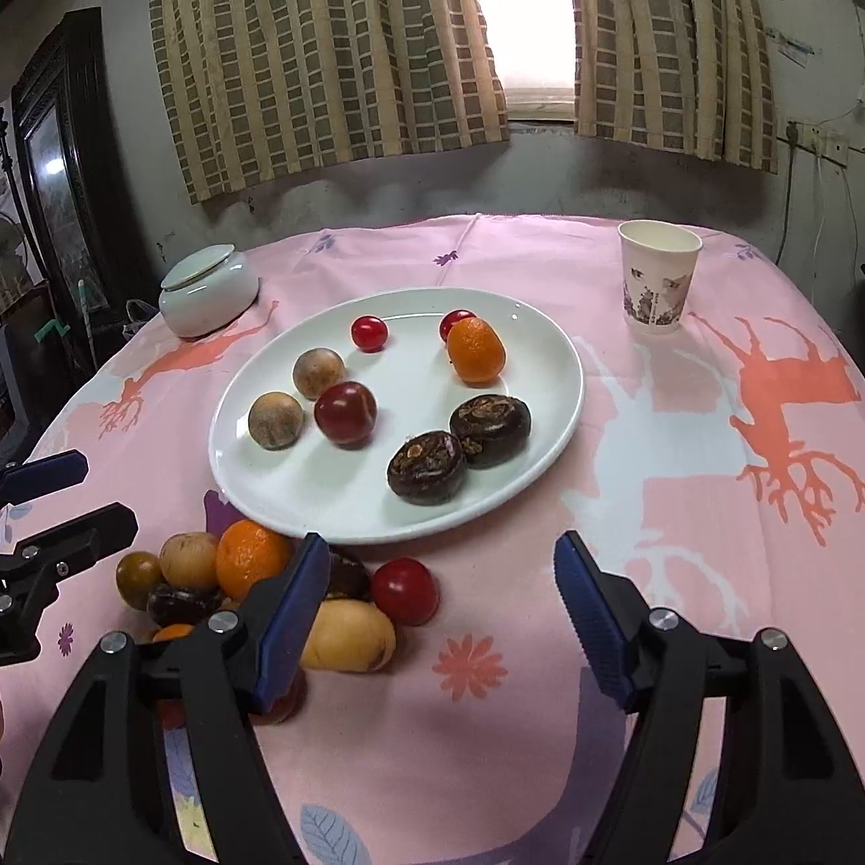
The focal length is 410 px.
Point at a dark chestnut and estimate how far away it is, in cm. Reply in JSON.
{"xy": [425, 472], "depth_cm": 20.9}
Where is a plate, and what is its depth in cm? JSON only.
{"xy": [315, 484], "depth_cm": 24.6}
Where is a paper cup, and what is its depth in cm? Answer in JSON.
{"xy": [658, 253], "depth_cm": 25.3}
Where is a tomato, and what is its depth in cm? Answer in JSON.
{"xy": [403, 587], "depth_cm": 17.4}
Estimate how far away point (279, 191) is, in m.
0.953
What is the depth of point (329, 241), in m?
0.551
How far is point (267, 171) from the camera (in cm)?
86.0
